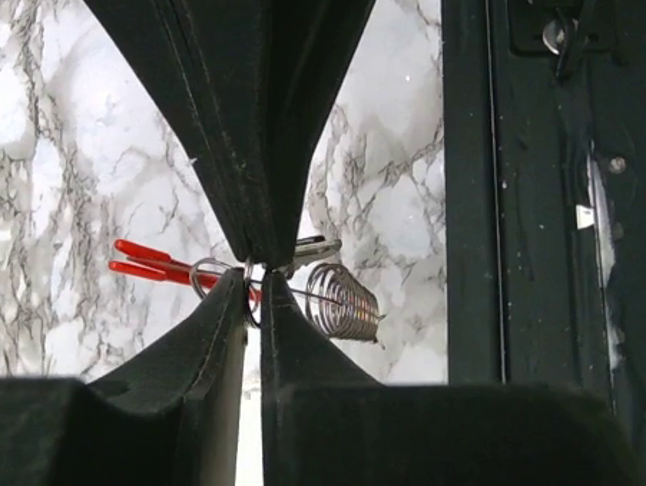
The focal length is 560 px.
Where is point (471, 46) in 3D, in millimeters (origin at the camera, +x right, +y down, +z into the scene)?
(109, -145, 414)

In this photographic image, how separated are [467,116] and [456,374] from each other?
0.179 metres

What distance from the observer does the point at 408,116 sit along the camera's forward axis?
402 millimetres

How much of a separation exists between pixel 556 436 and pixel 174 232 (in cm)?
37.7

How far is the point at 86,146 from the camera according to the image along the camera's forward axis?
403 mm

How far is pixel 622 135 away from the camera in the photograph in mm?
394

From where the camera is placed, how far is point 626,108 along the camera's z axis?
1.303 feet

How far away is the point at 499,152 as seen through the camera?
39.9 centimetres

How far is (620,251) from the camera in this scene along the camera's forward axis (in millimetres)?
382

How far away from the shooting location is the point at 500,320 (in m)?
0.381

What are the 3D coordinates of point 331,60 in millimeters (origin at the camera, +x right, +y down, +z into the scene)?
(2, -45, 138)

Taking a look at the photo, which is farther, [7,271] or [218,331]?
[7,271]

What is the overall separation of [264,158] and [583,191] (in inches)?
13.10

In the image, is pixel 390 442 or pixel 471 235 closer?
pixel 390 442

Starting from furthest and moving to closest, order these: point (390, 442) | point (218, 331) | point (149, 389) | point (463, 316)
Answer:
1. point (463, 316)
2. point (218, 331)
3. point (149, 389)
4. point (390, 442)

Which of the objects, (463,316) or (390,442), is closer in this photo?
(390,442)

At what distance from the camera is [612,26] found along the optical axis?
0.404 meters

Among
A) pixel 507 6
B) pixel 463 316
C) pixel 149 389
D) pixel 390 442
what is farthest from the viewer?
pixel 507 6

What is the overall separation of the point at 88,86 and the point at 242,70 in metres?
0.364

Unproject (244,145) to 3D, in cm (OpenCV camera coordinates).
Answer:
(-1.6, -2.0, 11.3)

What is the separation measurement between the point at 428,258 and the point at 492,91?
13.3 cm

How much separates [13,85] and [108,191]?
0.399ft

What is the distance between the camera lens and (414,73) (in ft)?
1.337
